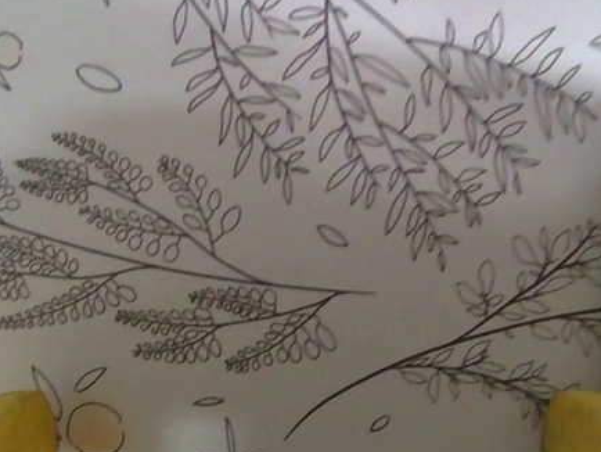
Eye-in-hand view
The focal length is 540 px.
> Camera distance of the spot at 194,111?
3.6 inches
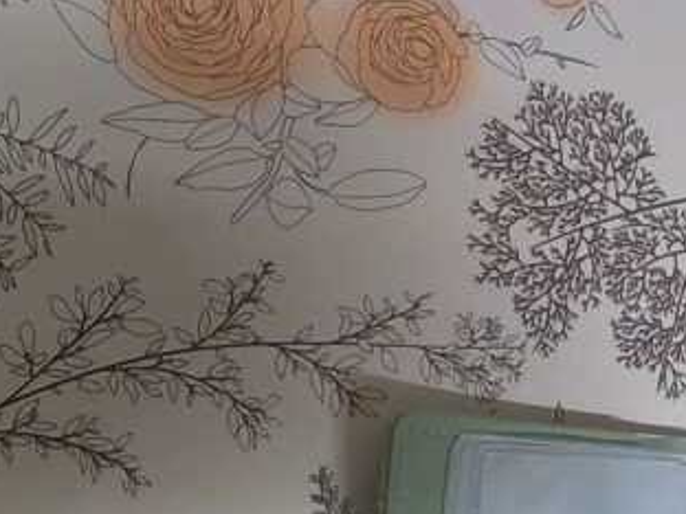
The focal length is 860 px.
> Camera distance of the spot at 168,3?
6.6 inches
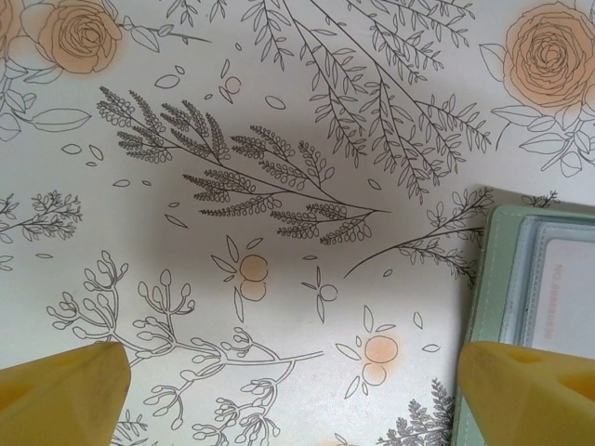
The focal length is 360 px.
> Camera distance of the spot at 569,94?
5.4 inches
